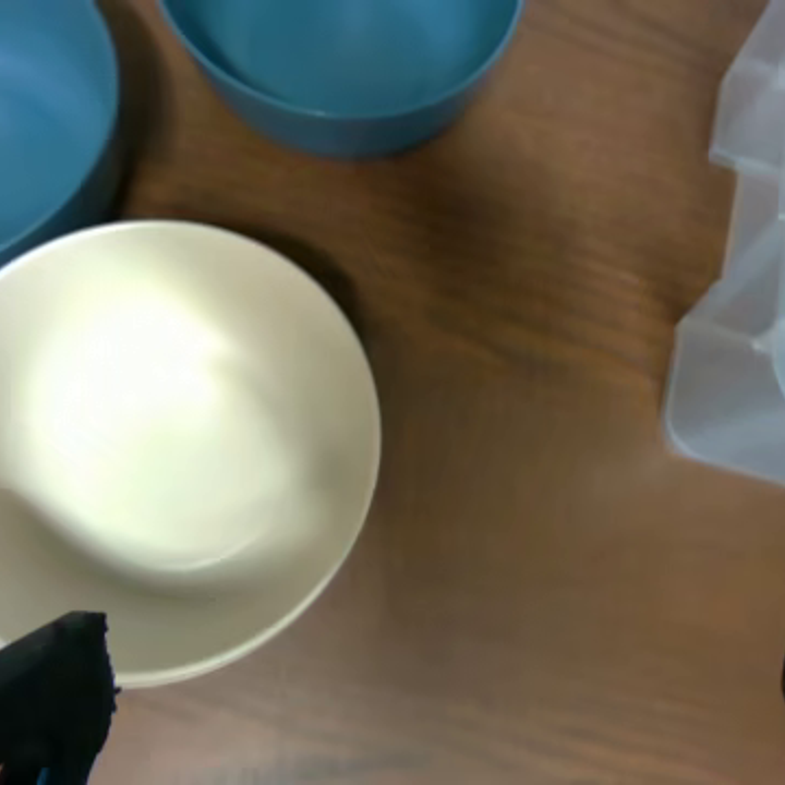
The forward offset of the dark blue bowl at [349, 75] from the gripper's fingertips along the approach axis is 34.3 centimetres.
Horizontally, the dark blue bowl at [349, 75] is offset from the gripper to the left.
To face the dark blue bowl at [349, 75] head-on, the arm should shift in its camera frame up.
